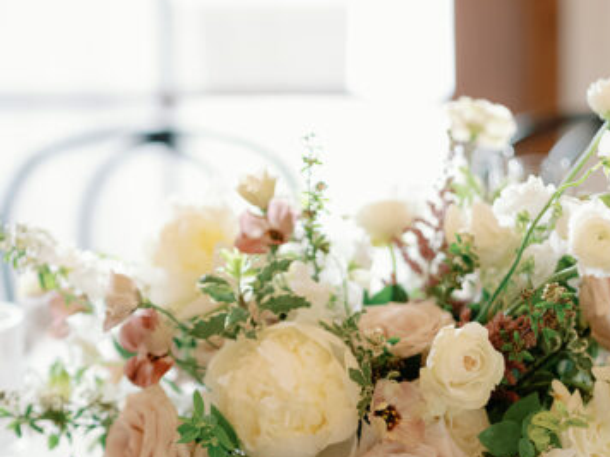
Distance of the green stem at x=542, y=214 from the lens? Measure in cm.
122
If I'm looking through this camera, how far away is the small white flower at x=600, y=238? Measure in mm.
1167
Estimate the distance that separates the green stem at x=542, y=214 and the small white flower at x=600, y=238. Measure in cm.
6
